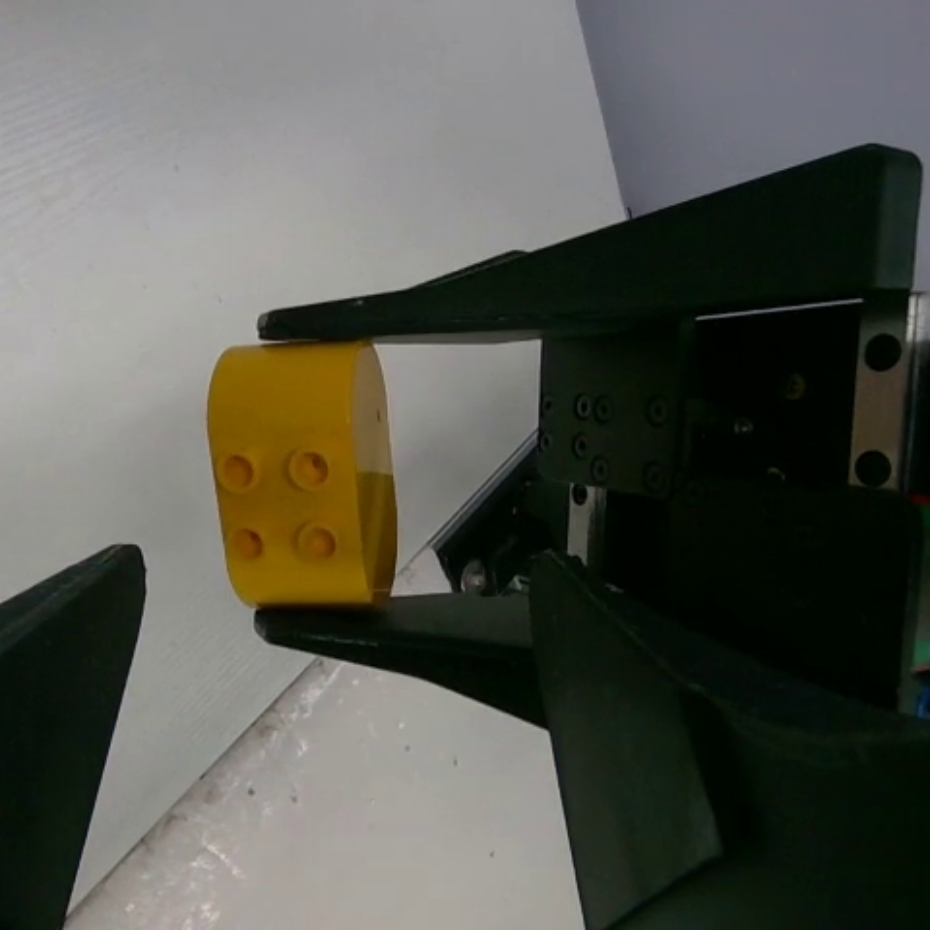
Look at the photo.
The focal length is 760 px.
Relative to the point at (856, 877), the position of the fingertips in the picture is higher.
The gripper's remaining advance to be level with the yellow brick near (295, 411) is 0.024 meters.
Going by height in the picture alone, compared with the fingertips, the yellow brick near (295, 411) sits higher.
